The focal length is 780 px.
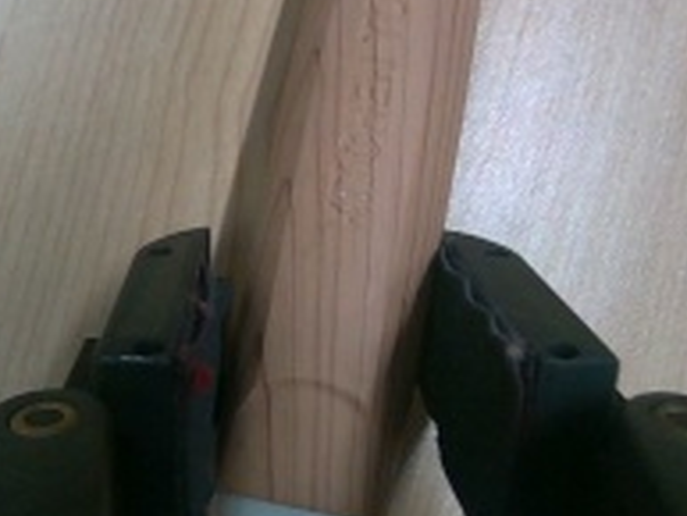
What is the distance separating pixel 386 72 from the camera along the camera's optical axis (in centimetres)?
9.7

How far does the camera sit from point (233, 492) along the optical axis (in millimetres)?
79

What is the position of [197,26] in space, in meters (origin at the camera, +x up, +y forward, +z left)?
(0.035, 0.114, 0.022)

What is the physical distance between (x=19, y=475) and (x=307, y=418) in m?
0.034

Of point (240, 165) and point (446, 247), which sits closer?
point (446, 247)

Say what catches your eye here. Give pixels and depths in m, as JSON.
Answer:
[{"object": "wooden tool handle", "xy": [368, 112], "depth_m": 0.096}]

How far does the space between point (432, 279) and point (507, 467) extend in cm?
2.4

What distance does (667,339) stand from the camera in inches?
4.78

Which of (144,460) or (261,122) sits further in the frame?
(261,122)

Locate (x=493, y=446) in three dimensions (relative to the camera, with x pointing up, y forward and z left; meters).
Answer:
(-0.018, 0.076, -0.014)

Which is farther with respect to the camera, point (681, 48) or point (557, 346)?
point (681, 48)

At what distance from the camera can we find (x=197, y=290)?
81 millimetres

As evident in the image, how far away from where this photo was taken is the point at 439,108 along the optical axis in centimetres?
10.0

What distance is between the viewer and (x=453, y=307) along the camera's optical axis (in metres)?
0.085

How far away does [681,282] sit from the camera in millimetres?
123

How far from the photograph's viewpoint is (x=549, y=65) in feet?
0.406

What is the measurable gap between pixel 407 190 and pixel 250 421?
33mm
